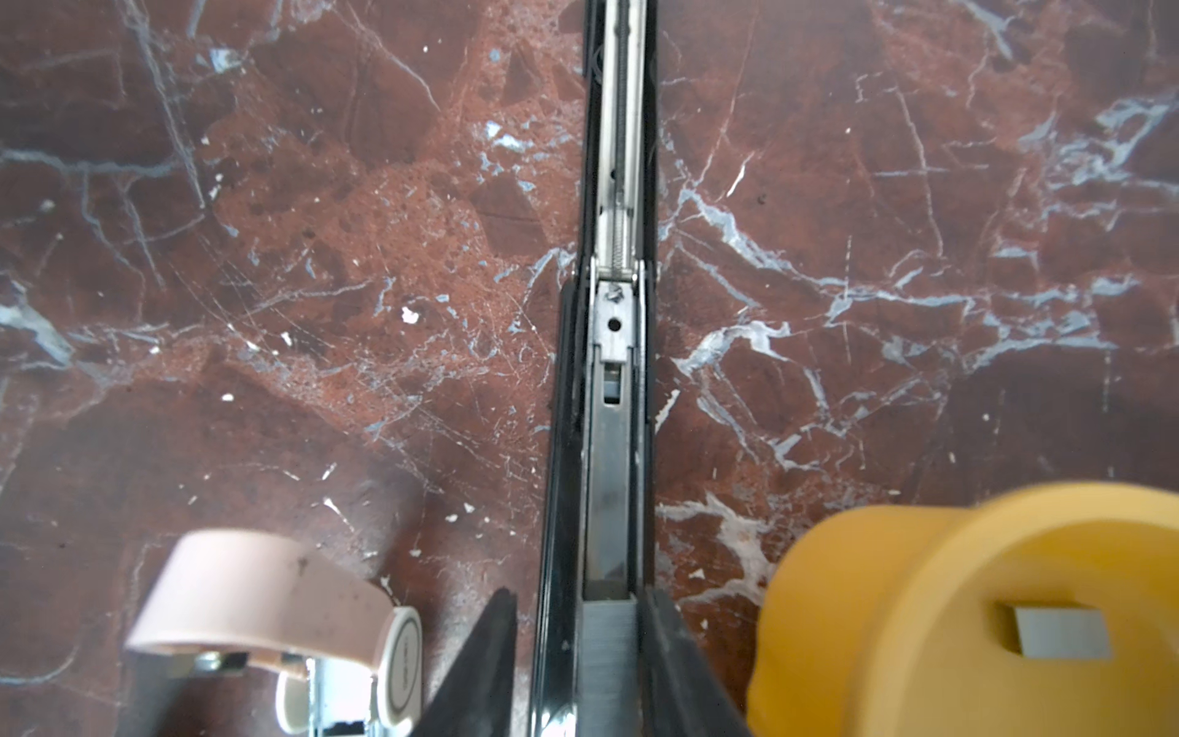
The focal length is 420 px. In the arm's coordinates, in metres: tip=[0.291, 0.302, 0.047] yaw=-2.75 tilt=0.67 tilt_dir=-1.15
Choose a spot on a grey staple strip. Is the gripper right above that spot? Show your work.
Grey staple strip: at (610, 643)
Spot straight below the gripper: (569, 608)
Offset right in the image ≈ 0.008 m
Offset up in the image ≈ -0.006 m
Image right, in the arm's axes = (cos(yaw), sin(yaw)) = (cos(-2.75), sin(-2.75)) = (-0.924, -0.382)
Image up, in the arm's axes = (-sin(yaw), cos(yaw)) = (0.382, -0.924)
Move = offset right × image right + offset up × image up = 0.008 × (-0.924, -0.382) + (-0.006) × (0.382, -0.924) = (-0.010, 0.002) m
Target = tip + move = (0.291, 0.302) + (-0.010, 0.002) = (0.281, 0.304) m
Length of the move = √((-0.010)² + 0.002²) = 0.010 m
Lined up (within 0.02 m)? 0.010 < 0.02, so yes
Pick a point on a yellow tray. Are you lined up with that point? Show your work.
Yellow tray: at (894, 607)
Spot straight below the gripper: (569, 608)
Offset right in the image ≈ 0.055 m
Offset up in the image ≈ 0.008 m
Image right, in the arm's axes = (cos(yaw), sin(yaw)) = (cos(-2.75), sin(-2.75)) = (-0.924, -0.382)
Image up, in the arm's axes = (-sin(yaw), cos(yaw)) = (0.382, -0.924)
Move = offset right × image right + offset up × image up = 0.055 × (-0.924, -0.382) + 0.008 × (0.382, -0.924) = (-0.048, -0.028) m
Target = tip + move = (0.291, 0.302) + (-0.048, -0.028) = (0.243, 0.274) m
Length of the move = √((-0.048)² + (-0.028)²) = 0.056 m
Lined up (within 0.02 m)? 0.056 ≥ 0.02, so no
